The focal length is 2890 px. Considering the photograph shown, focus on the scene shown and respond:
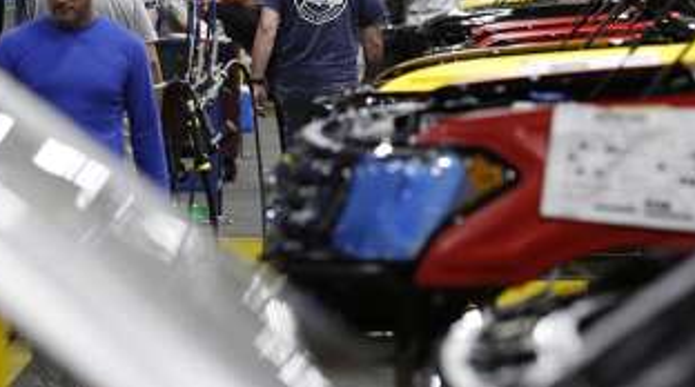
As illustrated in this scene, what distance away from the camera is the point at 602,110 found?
8.66 meters

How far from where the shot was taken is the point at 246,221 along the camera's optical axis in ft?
55.9

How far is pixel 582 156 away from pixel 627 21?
218 inches

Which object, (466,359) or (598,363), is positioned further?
(466,359)

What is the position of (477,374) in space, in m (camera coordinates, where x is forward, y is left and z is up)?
(5.75, -0.26, -0.36)

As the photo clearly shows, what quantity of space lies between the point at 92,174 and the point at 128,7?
10104 millimetres

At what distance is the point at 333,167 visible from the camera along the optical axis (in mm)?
9231

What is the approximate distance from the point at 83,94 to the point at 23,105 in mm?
5959

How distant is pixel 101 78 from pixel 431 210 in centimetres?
231

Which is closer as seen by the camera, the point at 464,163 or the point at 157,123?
the point at 464,163

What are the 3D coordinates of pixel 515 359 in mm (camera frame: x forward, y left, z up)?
(5953, -347, -342)

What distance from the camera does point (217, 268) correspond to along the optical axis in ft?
18.7

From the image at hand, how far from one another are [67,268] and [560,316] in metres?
2.70

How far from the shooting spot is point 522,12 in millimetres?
18015

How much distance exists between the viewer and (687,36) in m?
12.5

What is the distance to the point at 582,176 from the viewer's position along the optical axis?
8.67m

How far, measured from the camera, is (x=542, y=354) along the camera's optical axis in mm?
5956

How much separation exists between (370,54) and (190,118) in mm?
2239

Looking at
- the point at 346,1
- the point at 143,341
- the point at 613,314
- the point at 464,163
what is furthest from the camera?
the point at 346,1

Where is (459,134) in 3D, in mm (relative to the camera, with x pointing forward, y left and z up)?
(8956, -349, 183)

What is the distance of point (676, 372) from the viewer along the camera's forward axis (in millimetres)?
4149

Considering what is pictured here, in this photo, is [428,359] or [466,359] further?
[428,359]

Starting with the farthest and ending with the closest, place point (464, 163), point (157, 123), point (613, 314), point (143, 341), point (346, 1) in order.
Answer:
point (346, 1) > point (157, 123) > point (464, 163) > point (613, 314) > point (143, 341)
